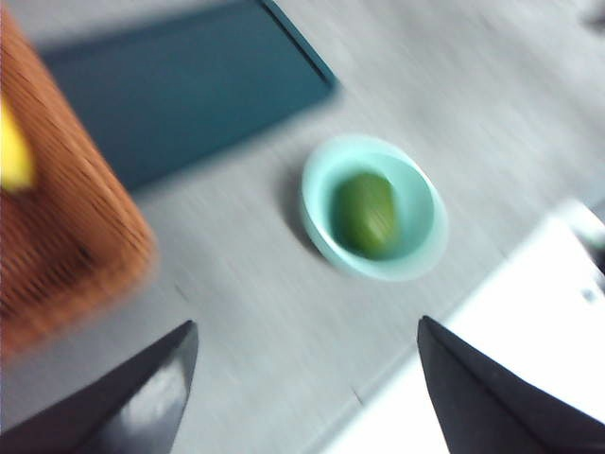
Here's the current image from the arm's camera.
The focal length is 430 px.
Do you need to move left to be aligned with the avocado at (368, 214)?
no
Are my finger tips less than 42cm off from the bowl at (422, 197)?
yes
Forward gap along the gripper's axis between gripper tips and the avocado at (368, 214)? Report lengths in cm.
23.4cm
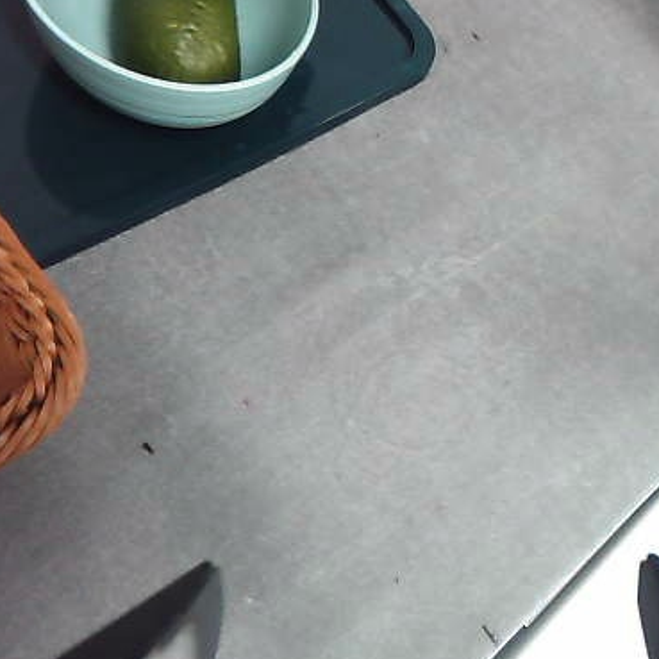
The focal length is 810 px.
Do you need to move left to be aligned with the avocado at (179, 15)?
yes
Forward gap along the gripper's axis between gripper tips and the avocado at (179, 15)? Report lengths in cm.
27.2cm
